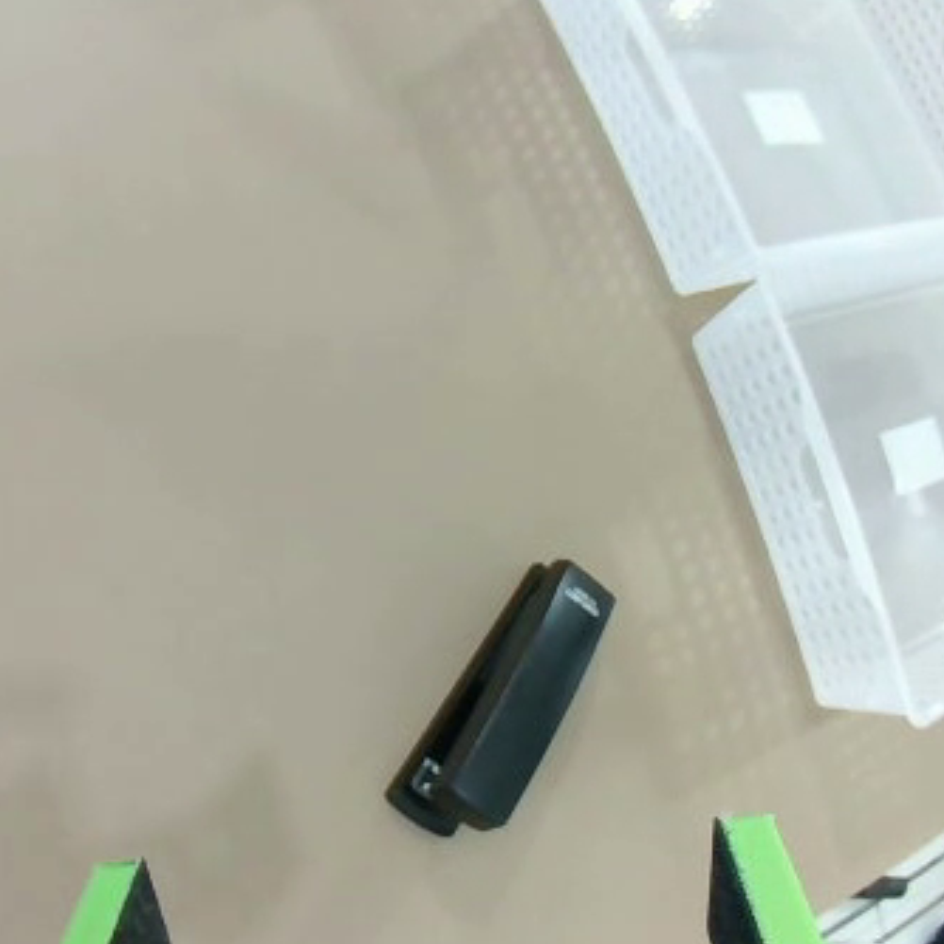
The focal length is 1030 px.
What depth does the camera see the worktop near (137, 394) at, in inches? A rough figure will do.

Its depth is about 16 inches.

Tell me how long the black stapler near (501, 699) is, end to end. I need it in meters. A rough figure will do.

0.12 meters, roughly.

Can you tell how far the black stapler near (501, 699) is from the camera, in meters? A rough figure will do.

0.38 meters or so.

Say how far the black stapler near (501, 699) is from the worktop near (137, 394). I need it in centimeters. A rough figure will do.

About 19 centimeters.

